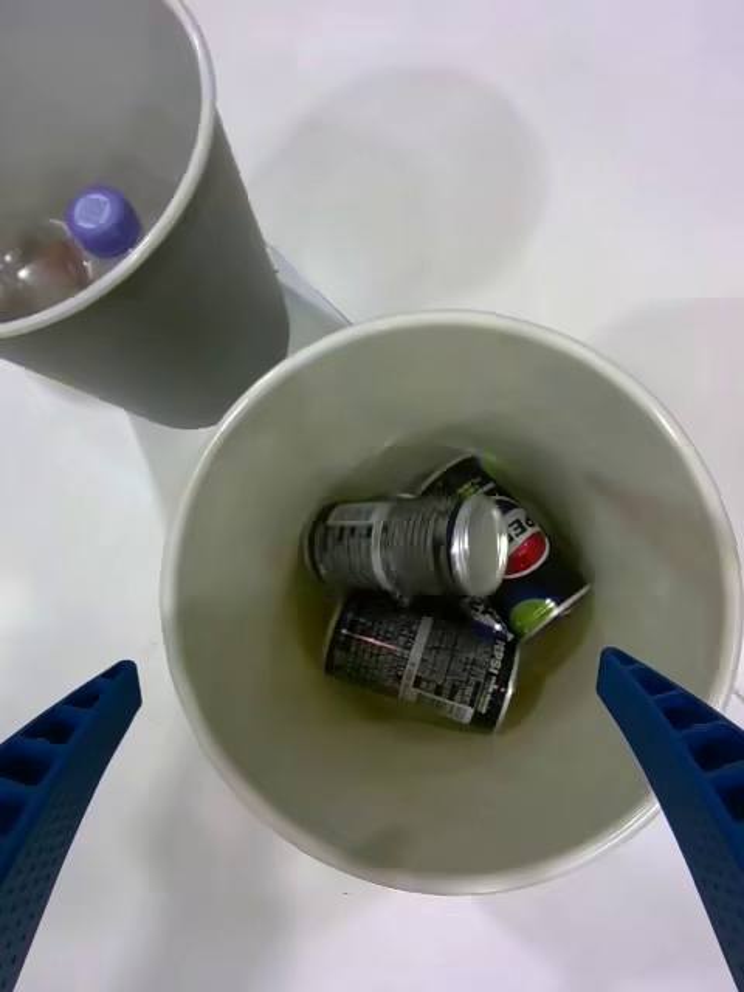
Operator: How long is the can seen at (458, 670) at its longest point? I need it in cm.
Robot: 10.5 cm.
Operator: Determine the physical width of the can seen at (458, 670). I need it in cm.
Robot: 5.0 cm.
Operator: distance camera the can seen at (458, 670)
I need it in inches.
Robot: 12.9 in.
